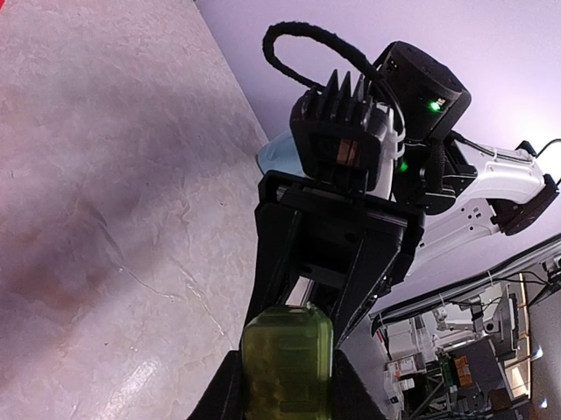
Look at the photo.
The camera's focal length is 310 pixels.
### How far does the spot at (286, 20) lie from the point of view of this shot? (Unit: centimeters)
64.7 centimeters.

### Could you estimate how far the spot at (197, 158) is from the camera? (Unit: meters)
It's about 0.387 meters away.

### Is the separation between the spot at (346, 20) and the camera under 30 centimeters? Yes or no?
no

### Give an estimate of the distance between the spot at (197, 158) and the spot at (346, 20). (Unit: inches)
Around 19.9 inches.

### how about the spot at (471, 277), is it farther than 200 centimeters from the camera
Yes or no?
no

